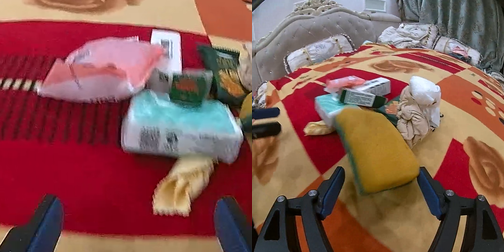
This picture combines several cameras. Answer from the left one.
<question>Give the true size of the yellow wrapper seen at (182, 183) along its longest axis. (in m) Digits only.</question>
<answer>0.045</answer>
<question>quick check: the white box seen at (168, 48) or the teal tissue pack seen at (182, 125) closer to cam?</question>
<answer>teal tissue pack</answer>
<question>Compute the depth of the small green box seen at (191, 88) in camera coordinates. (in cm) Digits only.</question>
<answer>19.3</answer>
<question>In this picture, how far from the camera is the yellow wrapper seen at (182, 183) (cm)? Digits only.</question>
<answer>17.3</answer>
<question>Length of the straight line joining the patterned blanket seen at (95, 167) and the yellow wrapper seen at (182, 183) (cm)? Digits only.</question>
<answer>5.8</answer>
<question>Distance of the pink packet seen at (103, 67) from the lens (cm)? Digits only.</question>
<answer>19.3</answer>
